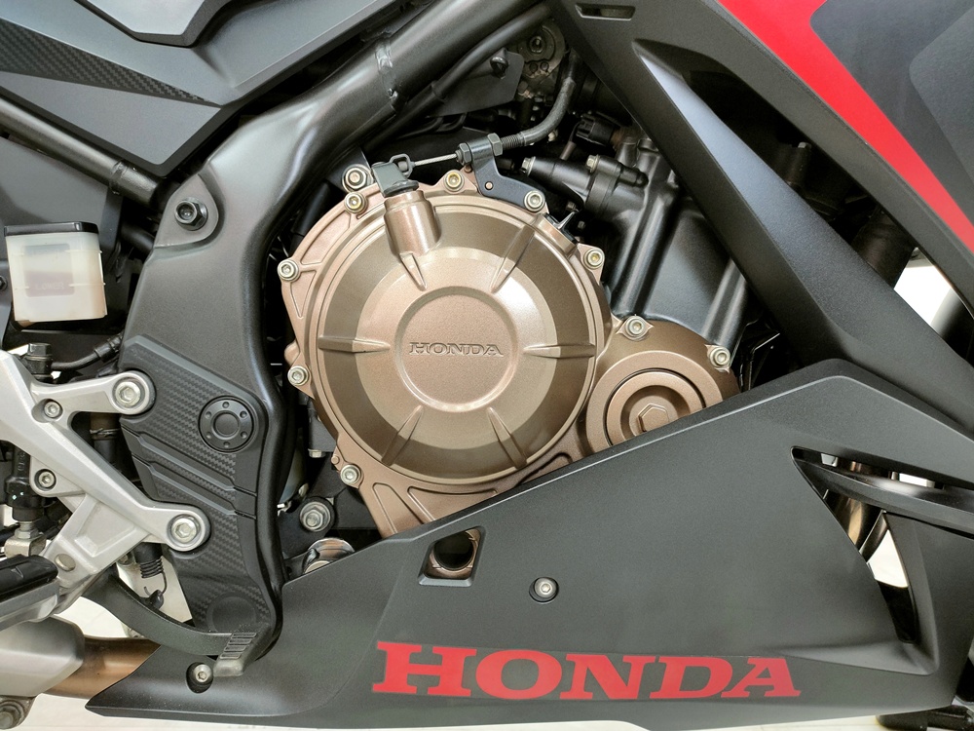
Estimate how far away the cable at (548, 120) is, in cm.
59.0
